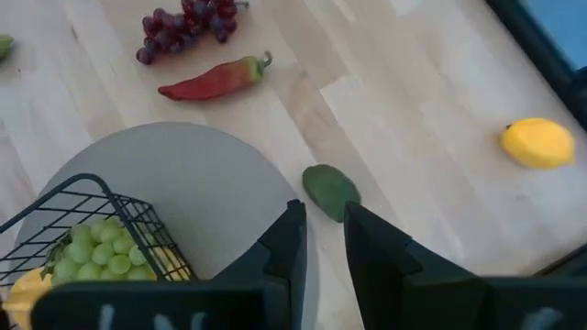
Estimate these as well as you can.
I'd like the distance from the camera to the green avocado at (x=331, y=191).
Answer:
Estimated at 311 mm.
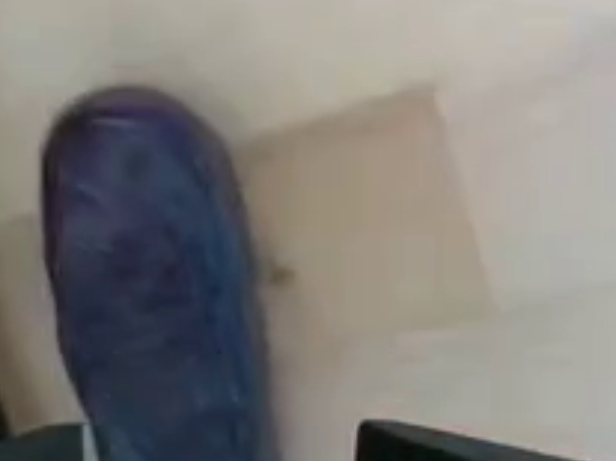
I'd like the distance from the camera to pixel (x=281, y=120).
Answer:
Estimated at 206 mm.
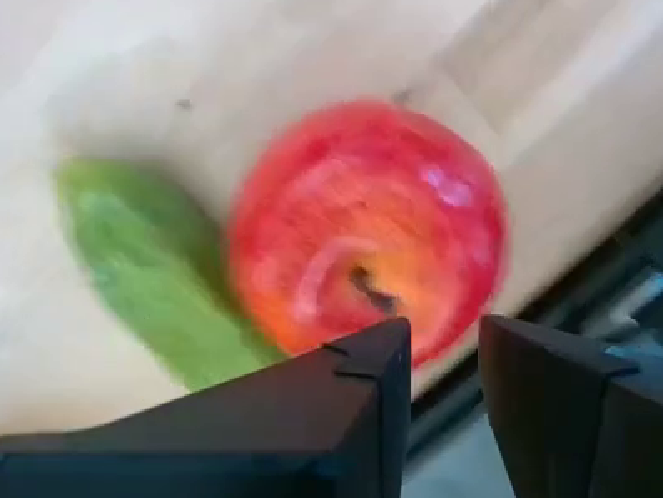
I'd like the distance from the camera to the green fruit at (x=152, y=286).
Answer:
Estimated at 186 mm.
